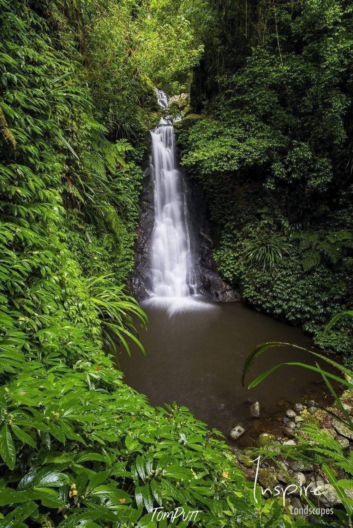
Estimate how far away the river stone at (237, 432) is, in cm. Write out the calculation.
Opposite edges: (230, 438), (242, 427)
Physical size ≈ 22.7 cm
Size in pixels = √((242 - 230)² + (438 - 427)²) = 16 px
Focal length ≈ 240 px
Depth = focal length · physical size / size in pixels = 240 · 22.7 / 16 = 340.5 cm
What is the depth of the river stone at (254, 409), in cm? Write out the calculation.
Opposite edges: (256, 401), (256, 418)
Physical size ≈ 26.5 cm
Size in pixels = 418 - 401 = 17 px
Depth = focal length · physical size / size in pixels = 240 · 26.5 / 17 = 374.1 cm
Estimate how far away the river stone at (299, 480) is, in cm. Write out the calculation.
Opposite edges: (299, 472), (299, 487)
Physical size ≈ 17.8 cm
Size in pixels = 487 - 472 = 15 px
Depth = focal length · physical size / size in pixels = 240 · 17.8 / 15 = 284.8 cm
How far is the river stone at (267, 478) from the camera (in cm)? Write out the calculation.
Opposite edges: (265, 467), (265, 489)
Physical size ≈ 24.3 cm
Size in pixels = 489 - 467 = 22 px
Depth = focal length · physical size / size in pixels = 240 · 24.3 / 22 = 265.1 cm
